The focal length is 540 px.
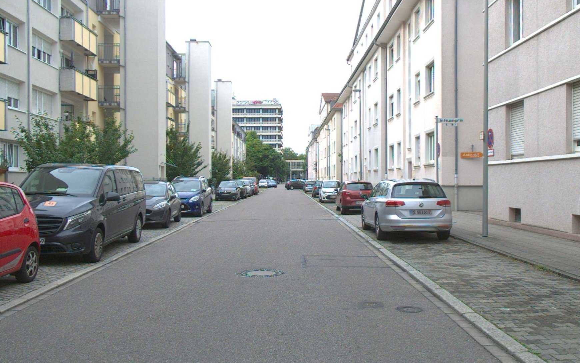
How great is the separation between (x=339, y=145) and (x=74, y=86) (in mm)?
44075

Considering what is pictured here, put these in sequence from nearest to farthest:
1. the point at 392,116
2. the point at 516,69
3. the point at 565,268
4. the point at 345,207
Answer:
1. the point at 565,268
2. the point at 516,69
3. the point at 345,207
4. the point at 392,116

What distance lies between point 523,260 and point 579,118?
13.5 ft

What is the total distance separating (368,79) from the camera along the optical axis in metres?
41.3

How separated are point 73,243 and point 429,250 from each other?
698cm

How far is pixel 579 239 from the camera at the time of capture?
11492 mm

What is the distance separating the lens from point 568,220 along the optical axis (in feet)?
39.2

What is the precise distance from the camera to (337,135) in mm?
70408

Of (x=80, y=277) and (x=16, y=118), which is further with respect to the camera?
(x=16, y=118)

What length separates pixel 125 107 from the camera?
3655 centimetres

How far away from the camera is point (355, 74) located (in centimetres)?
4674

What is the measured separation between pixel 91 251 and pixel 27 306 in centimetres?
359

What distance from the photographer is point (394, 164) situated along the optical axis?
109 ft

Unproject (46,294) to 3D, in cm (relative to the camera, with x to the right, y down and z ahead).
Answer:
(-341, 150, 761)

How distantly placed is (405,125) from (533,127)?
55.7 ft

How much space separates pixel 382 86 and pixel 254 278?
96.1ft

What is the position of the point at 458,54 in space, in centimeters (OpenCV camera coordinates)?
(722, -516, 2286)

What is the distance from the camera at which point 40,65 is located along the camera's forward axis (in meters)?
28.1

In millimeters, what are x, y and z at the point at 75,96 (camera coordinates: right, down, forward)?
(-12968, -4884, 32648)

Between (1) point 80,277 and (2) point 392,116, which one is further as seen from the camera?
(2) point 392,116

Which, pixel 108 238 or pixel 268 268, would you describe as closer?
pixel 268 268

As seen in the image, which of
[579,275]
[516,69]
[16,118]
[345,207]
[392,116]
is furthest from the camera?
[392,116]

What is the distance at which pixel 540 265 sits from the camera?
8896 millimetres
